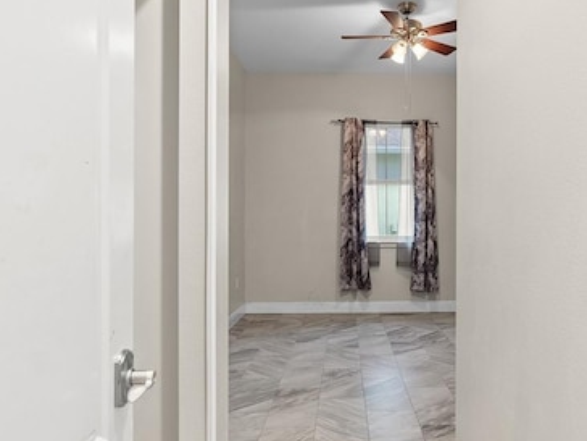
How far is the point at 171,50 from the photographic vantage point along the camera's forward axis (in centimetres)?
229

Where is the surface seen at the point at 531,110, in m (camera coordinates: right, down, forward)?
(0.58, -0.27, 1.39)

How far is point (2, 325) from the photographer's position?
2.21 ft

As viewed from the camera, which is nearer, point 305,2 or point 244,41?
point 305,2

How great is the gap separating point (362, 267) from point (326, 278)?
1.48 ft

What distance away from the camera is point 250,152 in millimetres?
6903

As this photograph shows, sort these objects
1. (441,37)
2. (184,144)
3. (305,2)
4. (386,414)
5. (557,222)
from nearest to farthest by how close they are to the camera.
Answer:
(557,222)
(184,144)
(386,414)
(305,2)
(441,37)

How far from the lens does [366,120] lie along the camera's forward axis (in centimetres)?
679

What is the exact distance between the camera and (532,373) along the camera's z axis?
1398mm

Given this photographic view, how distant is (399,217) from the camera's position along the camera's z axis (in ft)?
22.5

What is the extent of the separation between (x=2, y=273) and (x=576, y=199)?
3.27ft

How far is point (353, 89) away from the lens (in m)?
6.81

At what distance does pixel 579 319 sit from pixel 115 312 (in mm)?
864

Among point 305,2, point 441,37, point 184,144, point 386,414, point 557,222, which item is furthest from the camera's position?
point 441,37

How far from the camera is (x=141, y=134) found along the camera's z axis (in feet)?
7.55

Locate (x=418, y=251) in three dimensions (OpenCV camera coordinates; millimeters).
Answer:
(1430, 350, 6678)

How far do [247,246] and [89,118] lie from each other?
6081 mm

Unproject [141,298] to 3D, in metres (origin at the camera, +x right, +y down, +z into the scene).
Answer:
(-0.56, 0.29, 2.32)

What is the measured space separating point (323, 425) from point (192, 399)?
46.7 inches

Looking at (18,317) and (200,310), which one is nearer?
(18,317)

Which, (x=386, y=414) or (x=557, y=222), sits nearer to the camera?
(x=557, y=222)

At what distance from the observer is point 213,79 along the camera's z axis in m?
2.14

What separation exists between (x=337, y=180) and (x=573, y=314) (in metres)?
5.74
